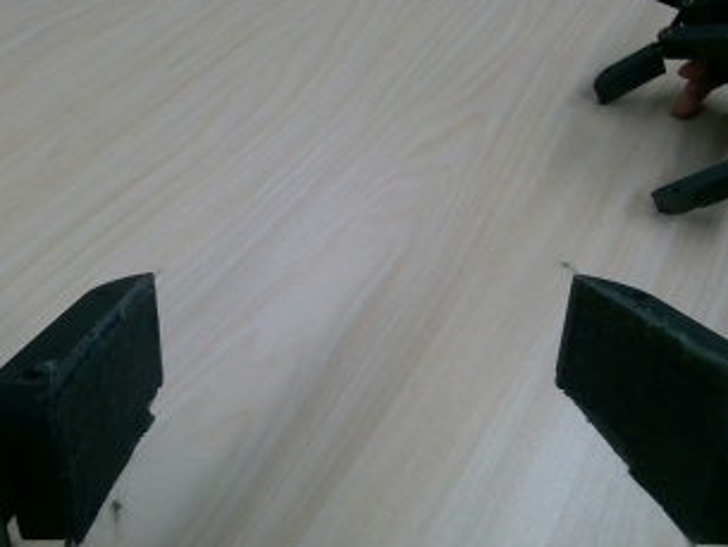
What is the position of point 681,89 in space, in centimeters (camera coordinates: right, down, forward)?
(22.1, -12.9, 38.2)

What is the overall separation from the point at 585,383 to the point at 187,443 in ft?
0.560

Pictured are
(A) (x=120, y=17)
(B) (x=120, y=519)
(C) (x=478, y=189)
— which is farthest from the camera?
(A) (x=120, y=17)

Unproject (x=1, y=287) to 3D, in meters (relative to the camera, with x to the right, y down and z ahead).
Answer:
(-0.175, 0.007, 0.232)

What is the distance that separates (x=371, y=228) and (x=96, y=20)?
0.824 ft

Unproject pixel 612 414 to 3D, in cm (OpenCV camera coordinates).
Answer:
(4.0, 2.3, 8.8)

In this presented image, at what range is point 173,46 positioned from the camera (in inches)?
13.27

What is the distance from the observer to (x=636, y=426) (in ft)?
0.274

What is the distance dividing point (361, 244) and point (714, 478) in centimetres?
21.3

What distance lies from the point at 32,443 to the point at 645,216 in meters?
0.330

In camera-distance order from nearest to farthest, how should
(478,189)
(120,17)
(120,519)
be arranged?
(120,519) → (478,189) → (120,17)

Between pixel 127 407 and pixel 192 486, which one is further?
pixel 192 486

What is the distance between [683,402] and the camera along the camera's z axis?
2.96 inches

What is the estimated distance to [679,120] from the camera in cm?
36.4

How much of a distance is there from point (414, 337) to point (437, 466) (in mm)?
59

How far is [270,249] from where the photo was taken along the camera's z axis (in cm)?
26.5

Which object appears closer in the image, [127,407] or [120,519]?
[127,407]

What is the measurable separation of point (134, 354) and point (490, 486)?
0.183m

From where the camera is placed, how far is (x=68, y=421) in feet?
0.207

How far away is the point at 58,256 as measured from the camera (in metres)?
0.245

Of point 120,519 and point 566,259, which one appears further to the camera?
point 566,259

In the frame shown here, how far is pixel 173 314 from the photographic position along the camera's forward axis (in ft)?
0.785

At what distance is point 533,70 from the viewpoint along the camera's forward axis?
0.373 metres
